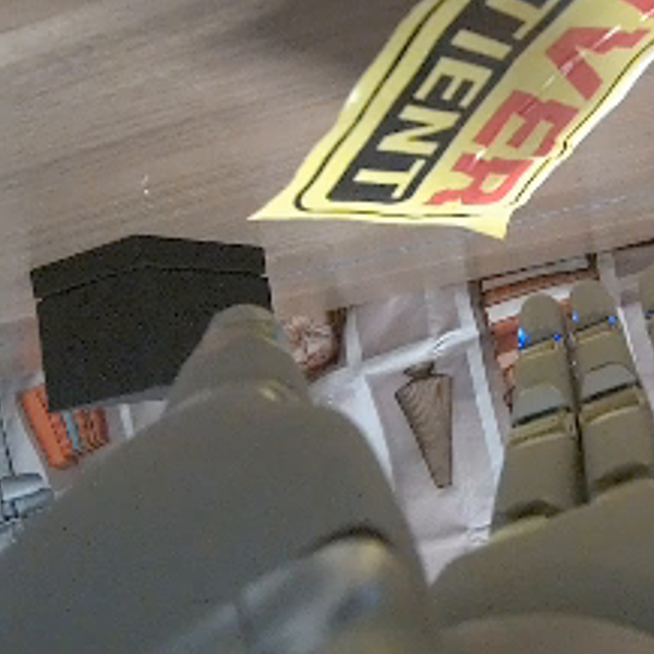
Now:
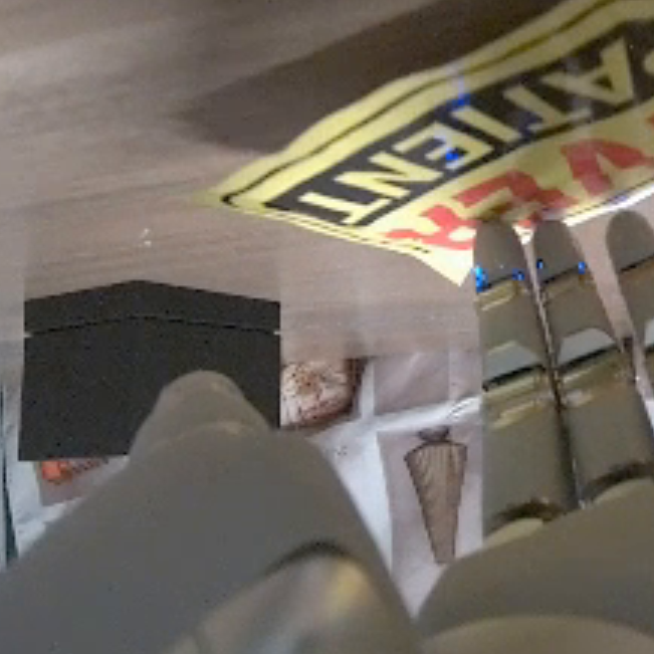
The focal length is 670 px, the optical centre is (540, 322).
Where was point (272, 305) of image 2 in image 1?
[257, 250]
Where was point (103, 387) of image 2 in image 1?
[118, 334]
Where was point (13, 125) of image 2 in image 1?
[47, 82]
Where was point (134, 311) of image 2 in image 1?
[136, 264]
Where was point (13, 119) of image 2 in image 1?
[48, 76]
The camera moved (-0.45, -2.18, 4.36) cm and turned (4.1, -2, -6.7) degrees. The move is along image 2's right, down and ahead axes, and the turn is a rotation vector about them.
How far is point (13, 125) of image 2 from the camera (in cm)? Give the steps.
Same point in image 1: (47, 82)
Lens distortion: small, but non-square pixels can throw off triangulation
Estimated depth: about 14.8 cm
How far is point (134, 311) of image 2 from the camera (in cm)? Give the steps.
Same point in image 1: (136, 264)
Lens distortion: small
Corrected for the turn = (136, 264) rotated by (-4.1, 2, 6.7) degrees = (176, 269)
Shift in x = 176 - 134 = 42 px
Pixels from centre = 176 - 540 = -364 px
Depth = (focal length * move right - pixels from centre * move ahead) / shift = (670 * (-0.45) - (-364) * 4.36) / 42 = (-301.5 - (-1587.04)) / 42 = 1285.54 / 42 = 30.6 cm
